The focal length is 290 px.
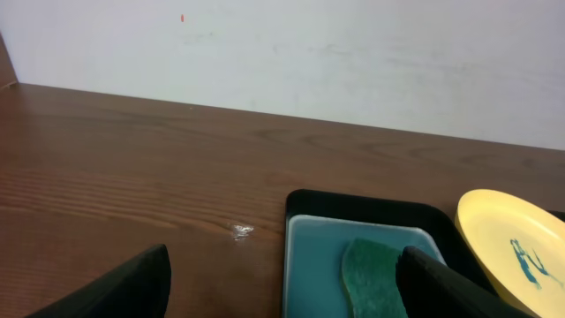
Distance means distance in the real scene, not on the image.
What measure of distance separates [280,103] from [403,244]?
36.2 cm

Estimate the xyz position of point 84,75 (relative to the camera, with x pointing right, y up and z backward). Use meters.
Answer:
(-0.400, 0.167, -0.565)

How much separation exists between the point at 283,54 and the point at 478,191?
38.0 cm

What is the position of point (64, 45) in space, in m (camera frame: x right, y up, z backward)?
(-0.417, 0.215, -0.535)

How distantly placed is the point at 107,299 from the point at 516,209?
1.454 ft

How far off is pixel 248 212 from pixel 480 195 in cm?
28.8

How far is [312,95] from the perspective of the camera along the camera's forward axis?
0.572m

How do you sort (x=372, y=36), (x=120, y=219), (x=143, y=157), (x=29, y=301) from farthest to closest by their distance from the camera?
(x=372, y=36) → (x=143, y=157) → (x=120, y=219) → (x=29, y=301)

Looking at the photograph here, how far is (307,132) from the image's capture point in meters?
0.545

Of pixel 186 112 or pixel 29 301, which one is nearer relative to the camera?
pixel 29 301

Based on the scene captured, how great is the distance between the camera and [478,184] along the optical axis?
46.6 centimetres

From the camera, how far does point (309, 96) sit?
0.573 metres

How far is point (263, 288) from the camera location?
264 mm

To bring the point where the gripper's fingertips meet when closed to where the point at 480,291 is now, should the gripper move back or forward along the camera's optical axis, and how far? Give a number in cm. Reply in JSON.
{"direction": "back", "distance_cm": 3.1}

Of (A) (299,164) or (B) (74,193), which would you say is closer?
(B) (74,193)

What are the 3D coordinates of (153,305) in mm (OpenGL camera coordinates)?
(-39, -43, -84)

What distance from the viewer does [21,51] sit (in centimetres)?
54.3

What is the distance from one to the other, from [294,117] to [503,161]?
0.418 metres

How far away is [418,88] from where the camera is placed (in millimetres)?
562

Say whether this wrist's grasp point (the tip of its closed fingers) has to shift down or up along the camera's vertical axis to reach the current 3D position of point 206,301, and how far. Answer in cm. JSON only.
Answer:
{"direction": "down", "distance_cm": 8.9}

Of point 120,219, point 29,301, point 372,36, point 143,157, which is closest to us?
point 29,301

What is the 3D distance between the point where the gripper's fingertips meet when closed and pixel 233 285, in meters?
0.192

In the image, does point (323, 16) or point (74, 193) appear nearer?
point (74, 193)

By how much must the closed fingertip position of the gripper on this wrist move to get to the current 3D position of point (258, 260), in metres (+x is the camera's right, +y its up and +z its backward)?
(-0.026, -0.068, -0.194)

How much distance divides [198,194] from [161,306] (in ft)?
0.924

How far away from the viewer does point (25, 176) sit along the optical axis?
35.0 cm

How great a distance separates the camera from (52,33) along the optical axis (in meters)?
0.524
